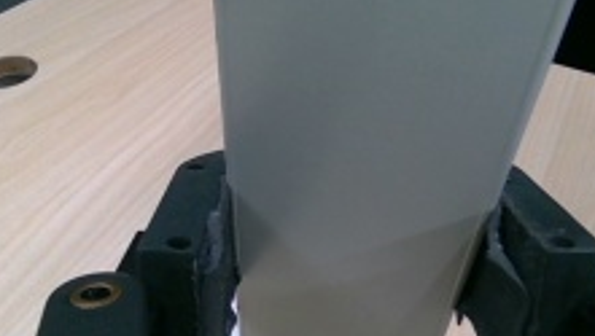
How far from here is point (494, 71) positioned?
71mm

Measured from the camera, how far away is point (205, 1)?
576 millimetres

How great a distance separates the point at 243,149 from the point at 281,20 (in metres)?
0.021

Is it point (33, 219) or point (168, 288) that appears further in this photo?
point (33, 219)

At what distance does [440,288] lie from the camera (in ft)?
0.307

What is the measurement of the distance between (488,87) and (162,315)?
0.050 meters

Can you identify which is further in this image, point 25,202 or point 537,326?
point 25,202

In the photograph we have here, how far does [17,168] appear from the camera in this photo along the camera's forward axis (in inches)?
15.11

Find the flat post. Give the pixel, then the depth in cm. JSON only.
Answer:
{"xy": [370, 119], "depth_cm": 7.7}

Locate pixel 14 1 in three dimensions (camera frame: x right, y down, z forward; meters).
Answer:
(-0.925, -0.546, 1.903)

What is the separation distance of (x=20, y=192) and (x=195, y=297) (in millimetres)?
335

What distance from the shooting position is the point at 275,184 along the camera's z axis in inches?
3.38

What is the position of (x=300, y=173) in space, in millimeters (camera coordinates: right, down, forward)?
(0, 1, 84)

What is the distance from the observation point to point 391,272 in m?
0.092

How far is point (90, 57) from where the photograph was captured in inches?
19.36

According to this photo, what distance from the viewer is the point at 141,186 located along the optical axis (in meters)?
0.375

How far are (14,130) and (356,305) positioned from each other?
0.383 metres

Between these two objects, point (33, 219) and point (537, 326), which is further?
point (33, 219)
